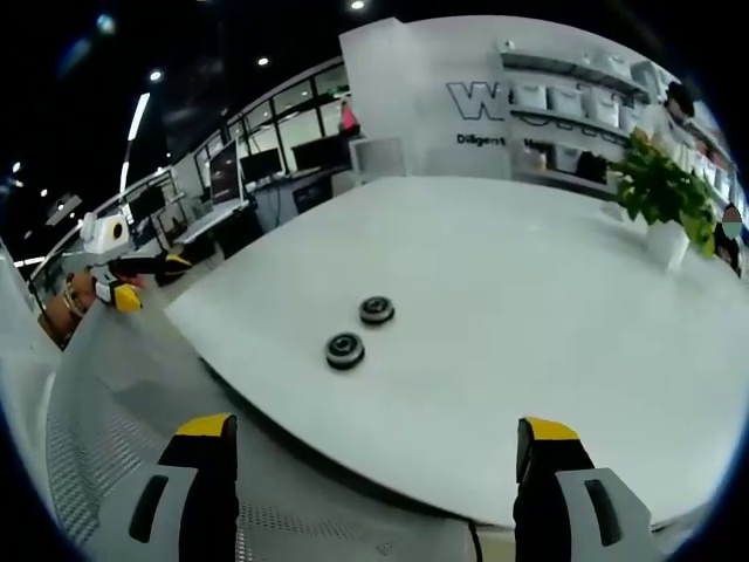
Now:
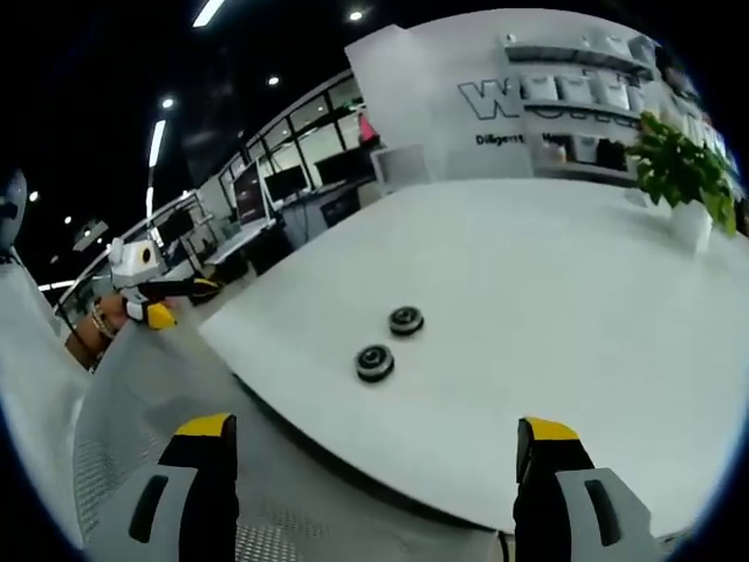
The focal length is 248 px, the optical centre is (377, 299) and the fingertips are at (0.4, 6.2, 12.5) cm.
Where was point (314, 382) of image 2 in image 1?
[283, 368]
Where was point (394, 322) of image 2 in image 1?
[366, 311]
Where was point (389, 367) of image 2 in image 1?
[360, 356]
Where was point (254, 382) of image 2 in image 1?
[222, 367]
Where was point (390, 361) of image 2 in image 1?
[360, 350]
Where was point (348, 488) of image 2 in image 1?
[320, 478]
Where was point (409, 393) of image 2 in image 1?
[379, 385]
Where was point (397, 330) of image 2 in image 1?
[368, 319]
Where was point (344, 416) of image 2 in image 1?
[315, 404]
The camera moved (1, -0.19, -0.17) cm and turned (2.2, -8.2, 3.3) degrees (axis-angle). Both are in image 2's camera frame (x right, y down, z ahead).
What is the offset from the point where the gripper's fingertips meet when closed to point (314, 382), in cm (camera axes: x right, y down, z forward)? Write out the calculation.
In image 1: (283, 368)
Lens distortion: too large to triangulate
Depth: about 27.9 cm
Right of the camera: about -7.6 cm
Down from the camera: about 10.0 cm
From the fingertips = (right, down, depth) - fingertips = (-7.6, 10.0, 27.9) - (0.4, 6.2, 12.5) = (-8.0, 3.8, 15.4) cm
Would closing now pinch that exact spot? no
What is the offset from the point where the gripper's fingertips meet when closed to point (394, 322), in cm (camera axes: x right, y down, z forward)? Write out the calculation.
In image 1: (366, 311)
Lens distortion: small
With the camera's turn undone = (366, 311) rotated by (-2.2, 8.2, -3.3) degrees = (403, 320)
Parallax in x = 403 - 394 = 9 px, too small to triangulate
Depth: about 29.9 cm
Right of the camera = (x - centre x) * depth / focal length = (394 - 377) * 29.9 / 248 = 2.0 cm
Down from the camera = (y - centre y) * depth / focal length = (322 - 299) * 29.9 / 248 = 2.8 cm
From the fingertips = (right, down, depth) - fingertips = (2.0, 2.8, 29.9) - (0.4, 6.2, 12.5) = (1.6, -3.4, 17.4) cm
Would closing now pinch that exact spot? no
